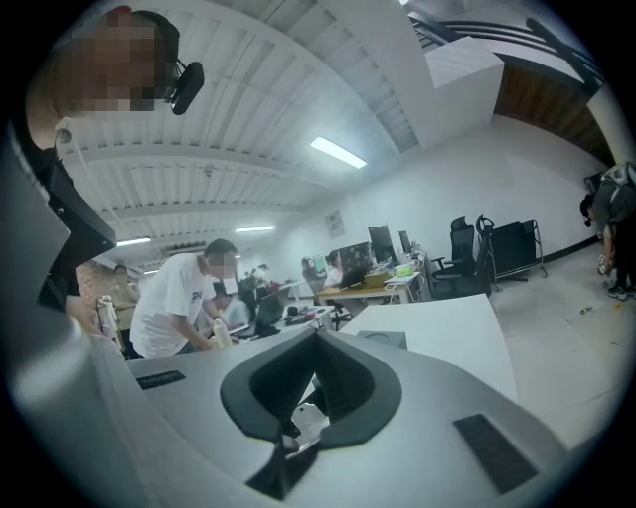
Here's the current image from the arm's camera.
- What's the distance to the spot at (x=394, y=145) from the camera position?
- 282 centimeters.
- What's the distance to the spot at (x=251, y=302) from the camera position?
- 182 centimeters.
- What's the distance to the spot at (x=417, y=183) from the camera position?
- 305 centimeters.
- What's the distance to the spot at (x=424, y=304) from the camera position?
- 77 centimeters.
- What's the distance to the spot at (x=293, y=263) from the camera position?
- 600 centimeters.
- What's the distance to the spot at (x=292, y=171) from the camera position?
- 319 centimeters.
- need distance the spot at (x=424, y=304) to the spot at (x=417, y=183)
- 356 centimeters.
